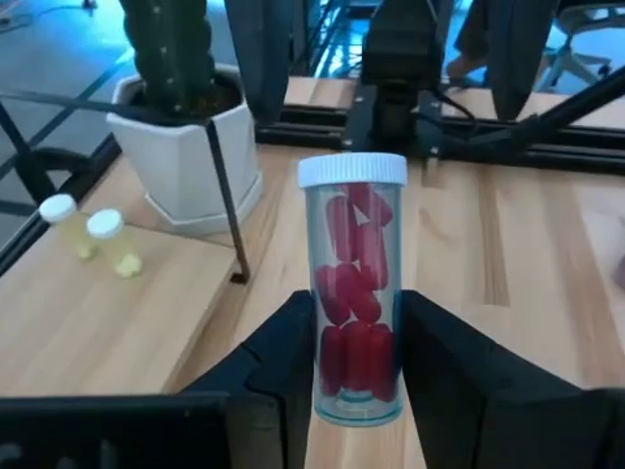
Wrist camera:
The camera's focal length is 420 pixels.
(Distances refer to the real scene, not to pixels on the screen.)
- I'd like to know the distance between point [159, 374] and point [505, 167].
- roughly 45.6 cm
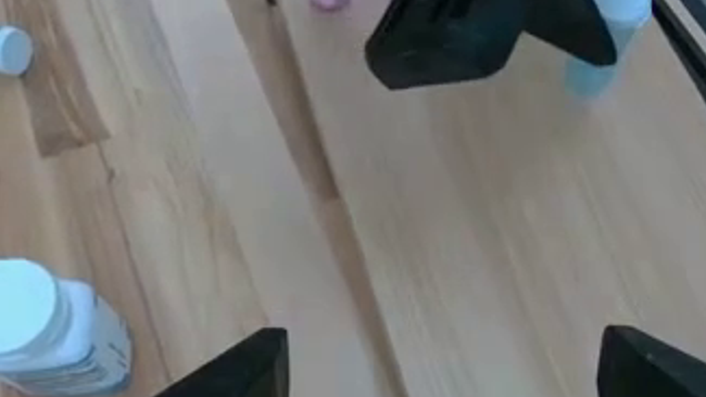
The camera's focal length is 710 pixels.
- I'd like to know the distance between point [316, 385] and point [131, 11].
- roughly 26.6 cm
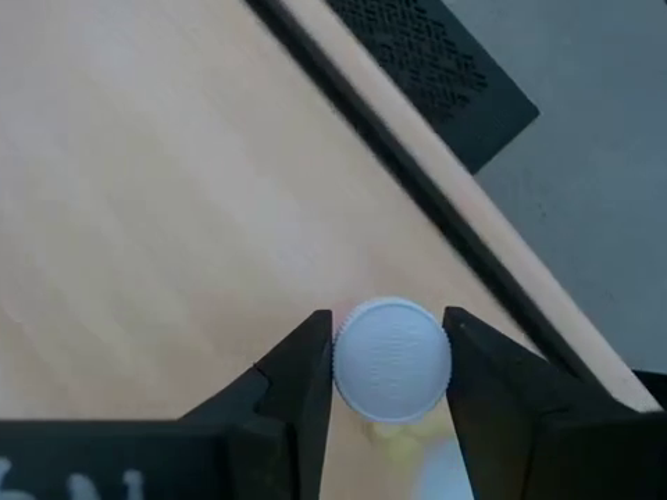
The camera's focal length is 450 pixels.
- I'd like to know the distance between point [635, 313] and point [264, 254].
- roughly 124.4 cm
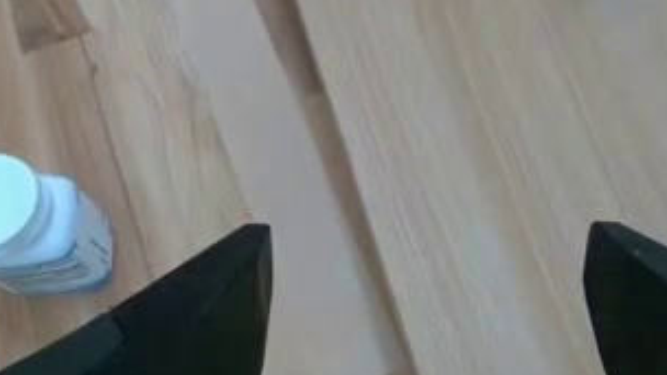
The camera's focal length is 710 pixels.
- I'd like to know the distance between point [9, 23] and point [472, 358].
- roughly 31.2 cm
